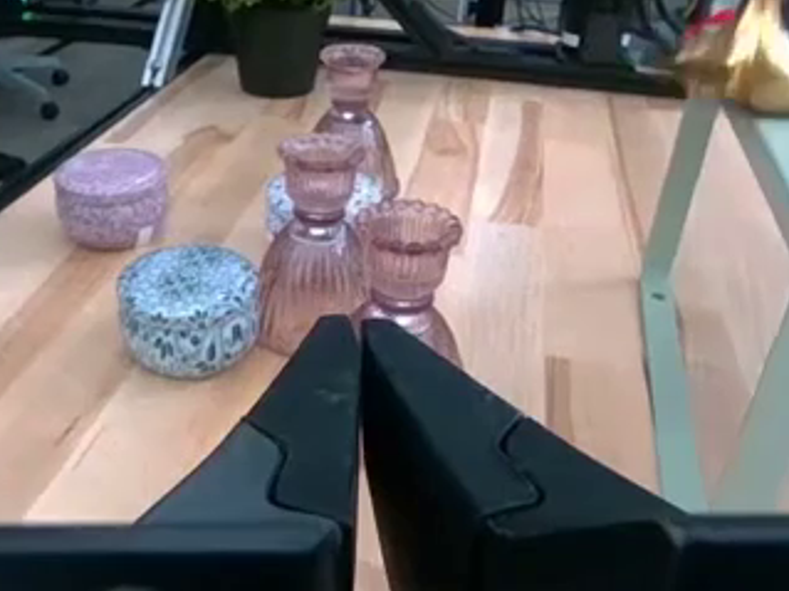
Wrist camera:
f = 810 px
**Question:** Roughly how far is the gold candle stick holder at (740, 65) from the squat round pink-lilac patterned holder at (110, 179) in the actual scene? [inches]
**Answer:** Straight line: 11.9 inches.

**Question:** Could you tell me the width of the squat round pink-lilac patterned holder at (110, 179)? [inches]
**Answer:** Best guess: 2.3 inches.

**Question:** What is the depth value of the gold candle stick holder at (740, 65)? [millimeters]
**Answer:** I'd say 270 millimeters.

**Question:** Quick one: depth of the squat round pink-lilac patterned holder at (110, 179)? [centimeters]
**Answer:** Roughly 43.9 centimeters.

